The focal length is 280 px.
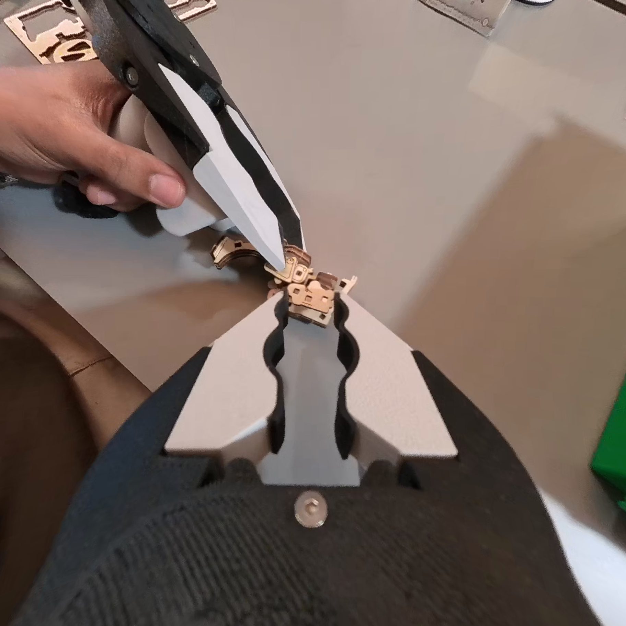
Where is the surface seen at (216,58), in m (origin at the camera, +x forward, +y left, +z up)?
(0.254, 0.087, 0.230)

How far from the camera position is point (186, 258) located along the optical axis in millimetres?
191

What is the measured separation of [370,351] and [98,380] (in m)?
0.229

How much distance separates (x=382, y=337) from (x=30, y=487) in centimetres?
21.2

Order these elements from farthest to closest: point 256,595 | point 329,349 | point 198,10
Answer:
1. point 198,10
2. point 329,349
3. point 256,595

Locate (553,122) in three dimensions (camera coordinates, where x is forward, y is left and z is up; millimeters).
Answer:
(249, -214, 169)

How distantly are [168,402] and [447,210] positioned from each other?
225 mm

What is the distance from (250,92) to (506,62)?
248 millimetres

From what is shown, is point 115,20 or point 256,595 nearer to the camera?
point 256,595

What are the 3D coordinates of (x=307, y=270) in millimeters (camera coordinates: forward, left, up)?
(166, 3, 25)

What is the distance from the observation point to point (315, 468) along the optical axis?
0.508ft

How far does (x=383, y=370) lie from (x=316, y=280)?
0.294 feet

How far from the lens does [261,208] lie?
14.5 cm

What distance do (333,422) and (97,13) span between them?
0.210 metres

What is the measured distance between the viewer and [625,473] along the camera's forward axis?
0.140 meters

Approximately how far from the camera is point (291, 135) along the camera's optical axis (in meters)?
0.231

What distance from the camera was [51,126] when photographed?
0.133 m

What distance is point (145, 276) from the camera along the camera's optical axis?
186mm

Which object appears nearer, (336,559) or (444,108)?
(336,559)

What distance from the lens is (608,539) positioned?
0.150m

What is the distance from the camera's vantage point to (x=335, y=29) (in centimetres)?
27.4

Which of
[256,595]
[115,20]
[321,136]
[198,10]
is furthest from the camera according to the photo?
[198,10]
